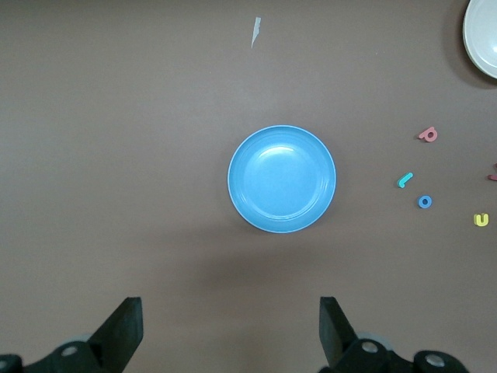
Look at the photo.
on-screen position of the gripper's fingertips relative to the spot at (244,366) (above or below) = above
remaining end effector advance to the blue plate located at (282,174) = 40.8 centimetres
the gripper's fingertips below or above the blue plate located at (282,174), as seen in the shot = below
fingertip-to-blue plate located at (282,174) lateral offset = right by 6.8 centimetres
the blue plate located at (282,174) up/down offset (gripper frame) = up by 5.6 centimetres
